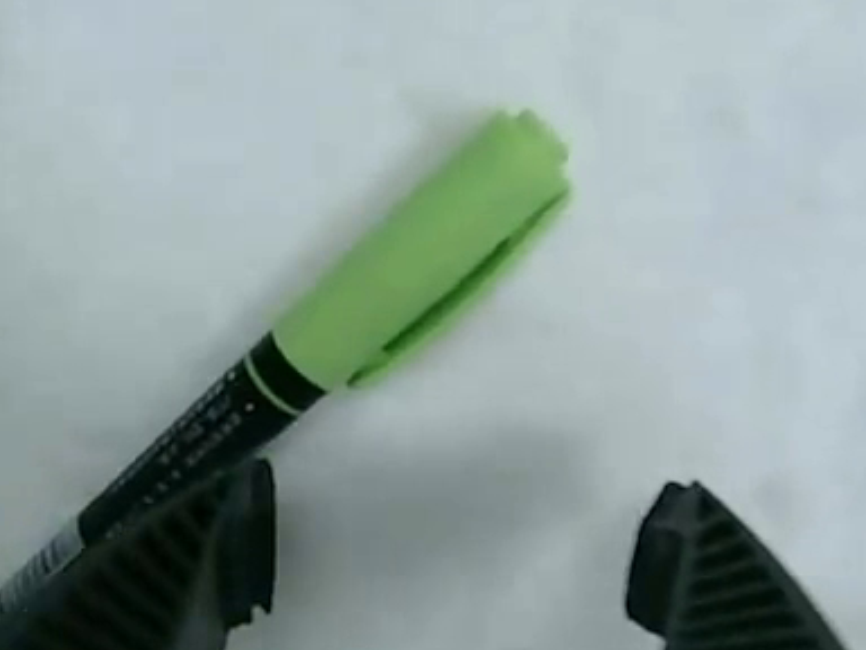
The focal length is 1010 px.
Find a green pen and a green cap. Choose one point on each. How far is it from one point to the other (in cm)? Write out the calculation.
Green pen: pixel (402, 285), depth ≈ 12.8 cm
Green cap: pixel (463, 224), depth ≈ 12.5 cm
Difference across the image ≈ 1.0 cm
Depth difference = 12.8 − 12.5 = 0.3 cm
Distance = √(difference across the image² + depth difference²) = √(1.0² + 0.3²) = 1.0 cm
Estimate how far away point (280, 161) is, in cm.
13.0
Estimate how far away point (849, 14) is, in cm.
11.5
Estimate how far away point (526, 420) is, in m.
0.14
